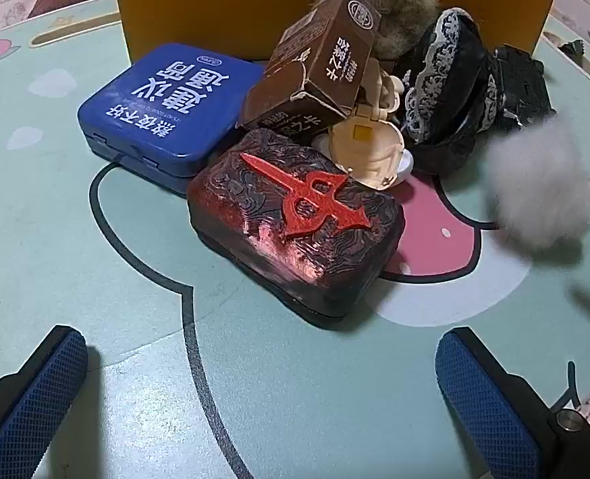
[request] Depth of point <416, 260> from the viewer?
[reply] Depth: 13.7 centimetres.
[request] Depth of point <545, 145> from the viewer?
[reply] Depth: 13.0 centimetres.
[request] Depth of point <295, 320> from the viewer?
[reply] Depth: 12.2 centimetres.
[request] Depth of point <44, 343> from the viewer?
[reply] Depth: 9.1 centimetres.
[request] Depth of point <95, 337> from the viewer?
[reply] Depth: 11.3 centimetres.
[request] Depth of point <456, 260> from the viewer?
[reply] Depth: 13.8 centimetres.
